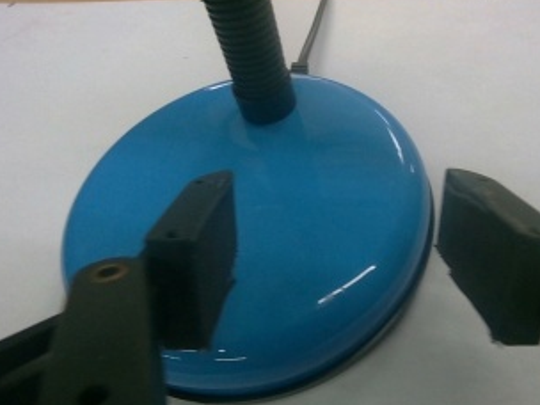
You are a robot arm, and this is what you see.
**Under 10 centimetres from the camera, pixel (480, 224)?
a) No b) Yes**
b)

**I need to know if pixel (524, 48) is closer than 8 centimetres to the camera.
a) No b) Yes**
a)

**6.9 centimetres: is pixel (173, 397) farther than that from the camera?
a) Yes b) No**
a)

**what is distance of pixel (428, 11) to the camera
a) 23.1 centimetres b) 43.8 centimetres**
a)

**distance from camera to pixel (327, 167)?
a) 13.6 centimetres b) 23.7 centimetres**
a)

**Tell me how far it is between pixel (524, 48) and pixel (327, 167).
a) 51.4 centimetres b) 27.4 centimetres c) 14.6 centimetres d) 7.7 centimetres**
c)

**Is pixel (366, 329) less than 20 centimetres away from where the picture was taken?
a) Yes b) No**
a)

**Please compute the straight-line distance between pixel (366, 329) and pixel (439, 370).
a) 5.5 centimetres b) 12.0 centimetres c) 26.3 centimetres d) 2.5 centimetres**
d)

